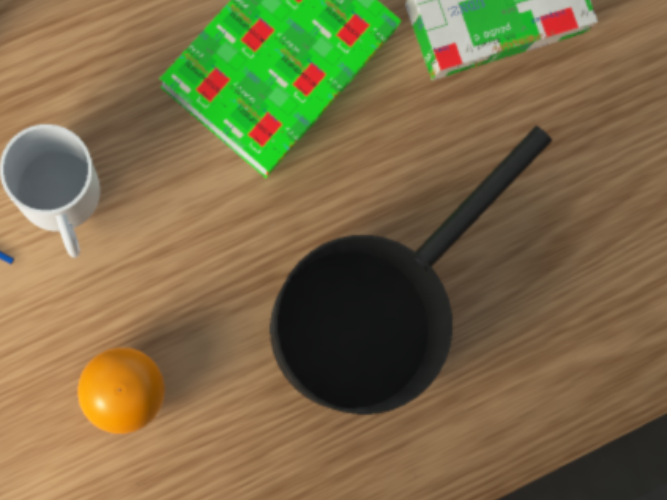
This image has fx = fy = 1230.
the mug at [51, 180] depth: 1.23 metres
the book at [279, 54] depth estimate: 1.24 metres
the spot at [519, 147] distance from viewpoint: 1.17 metres
